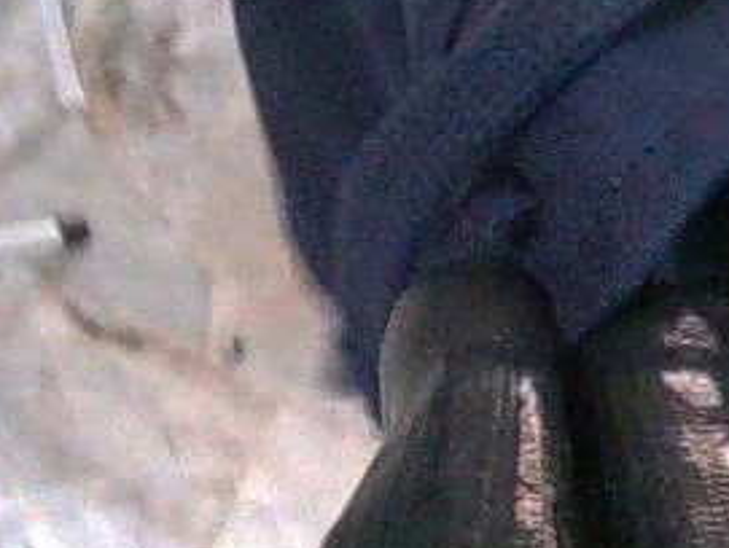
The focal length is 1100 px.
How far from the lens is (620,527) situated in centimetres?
6.4

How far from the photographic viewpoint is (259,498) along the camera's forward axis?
855mm

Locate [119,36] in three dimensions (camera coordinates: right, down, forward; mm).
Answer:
(-244, -241, 1136)

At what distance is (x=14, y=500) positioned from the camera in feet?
2.781

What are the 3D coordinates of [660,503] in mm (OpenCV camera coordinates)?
(17, 13, 63)

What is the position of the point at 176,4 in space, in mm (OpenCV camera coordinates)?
(-194, -283, 1169)

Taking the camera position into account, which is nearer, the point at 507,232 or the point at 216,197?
the point at 507,232

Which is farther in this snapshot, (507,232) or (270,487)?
(270,487)

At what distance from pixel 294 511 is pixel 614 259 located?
0.795m

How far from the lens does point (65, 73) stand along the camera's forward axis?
105.6cm

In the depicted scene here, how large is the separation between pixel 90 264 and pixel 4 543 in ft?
0.818

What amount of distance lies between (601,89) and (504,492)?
38 millimetres

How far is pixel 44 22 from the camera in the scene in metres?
1.038

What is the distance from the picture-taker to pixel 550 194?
8.5 centimetres

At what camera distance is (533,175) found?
3.42 inches

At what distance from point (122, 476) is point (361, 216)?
2.604ft

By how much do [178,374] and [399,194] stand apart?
0.834m

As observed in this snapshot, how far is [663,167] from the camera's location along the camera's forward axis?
0.264ft

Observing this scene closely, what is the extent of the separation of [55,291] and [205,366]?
0.482 ft

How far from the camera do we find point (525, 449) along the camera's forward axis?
65 mm
